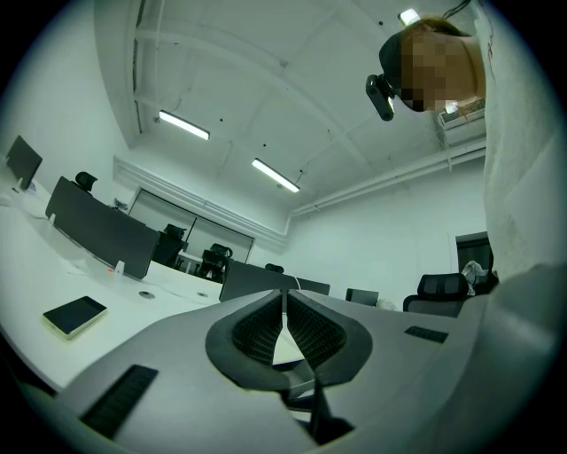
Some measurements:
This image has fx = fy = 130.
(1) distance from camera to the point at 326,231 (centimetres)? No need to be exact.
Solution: 317cm.
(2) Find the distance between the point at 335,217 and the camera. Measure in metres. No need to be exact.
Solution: 3.13m.
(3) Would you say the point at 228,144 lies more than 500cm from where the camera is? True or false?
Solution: False.
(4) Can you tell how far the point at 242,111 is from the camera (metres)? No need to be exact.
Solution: 2.05m.
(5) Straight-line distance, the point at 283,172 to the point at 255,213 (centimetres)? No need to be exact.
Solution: 137cm.
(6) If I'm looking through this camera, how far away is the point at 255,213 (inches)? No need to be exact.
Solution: 148in.
